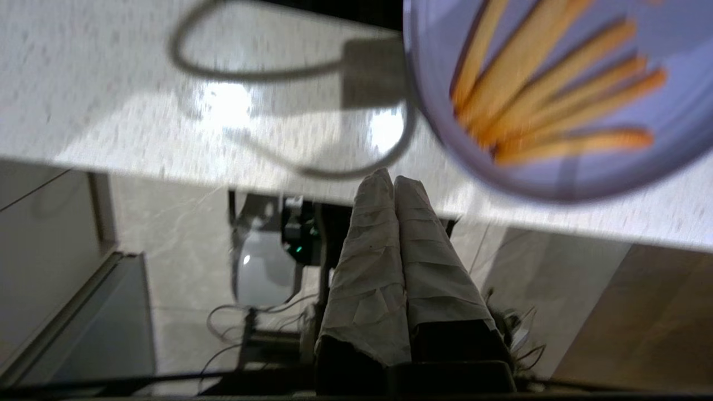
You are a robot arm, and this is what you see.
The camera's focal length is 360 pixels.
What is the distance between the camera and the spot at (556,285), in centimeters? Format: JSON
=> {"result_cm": 132.0}
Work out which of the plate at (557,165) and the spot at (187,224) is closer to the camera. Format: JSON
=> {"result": "plate at (557,165)"}
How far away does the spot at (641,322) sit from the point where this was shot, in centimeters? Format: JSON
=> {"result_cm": 139.8}
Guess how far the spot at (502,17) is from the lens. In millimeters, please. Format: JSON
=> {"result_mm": 169}
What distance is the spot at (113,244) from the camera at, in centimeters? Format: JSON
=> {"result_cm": 110.8}
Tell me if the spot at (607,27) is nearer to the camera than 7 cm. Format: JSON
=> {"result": false}
